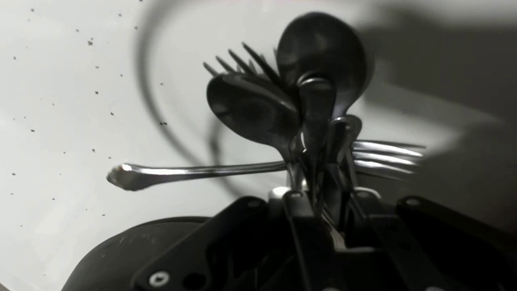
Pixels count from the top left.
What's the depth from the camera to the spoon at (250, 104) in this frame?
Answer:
14.5 cm
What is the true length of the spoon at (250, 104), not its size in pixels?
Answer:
5.1 cm
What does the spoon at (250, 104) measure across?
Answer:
3.2 cm
